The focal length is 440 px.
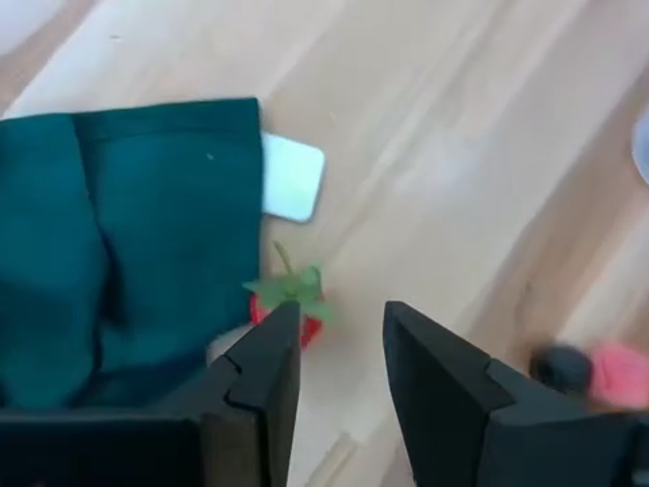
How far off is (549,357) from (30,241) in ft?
0.777

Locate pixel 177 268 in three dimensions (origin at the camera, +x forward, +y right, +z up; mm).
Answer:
(189, -64, -11)

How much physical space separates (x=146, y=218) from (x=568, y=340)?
0.683ft

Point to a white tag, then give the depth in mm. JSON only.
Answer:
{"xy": [290, 176], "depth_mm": 205}

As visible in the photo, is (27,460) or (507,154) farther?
(507,154)

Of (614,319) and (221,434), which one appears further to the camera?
(614,319)

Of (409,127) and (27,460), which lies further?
(409,127)

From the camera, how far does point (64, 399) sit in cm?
17.9

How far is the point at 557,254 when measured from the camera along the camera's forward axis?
0.716 feet

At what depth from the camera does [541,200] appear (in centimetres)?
21.8

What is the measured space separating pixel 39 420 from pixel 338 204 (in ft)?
0.588

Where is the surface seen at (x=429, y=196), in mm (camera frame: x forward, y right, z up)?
(212, 50, 22)

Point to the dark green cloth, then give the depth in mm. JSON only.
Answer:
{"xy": [52, 271], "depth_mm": 180}

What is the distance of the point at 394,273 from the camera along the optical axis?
0.210 meters

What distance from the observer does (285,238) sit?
205 mm

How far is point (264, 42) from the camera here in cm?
20.5

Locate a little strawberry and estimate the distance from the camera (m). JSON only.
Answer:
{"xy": [292, 286], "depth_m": 0.188}

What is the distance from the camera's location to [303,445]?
0.204 meters

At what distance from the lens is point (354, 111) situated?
0.209 m

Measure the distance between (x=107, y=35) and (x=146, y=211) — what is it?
8.5cm
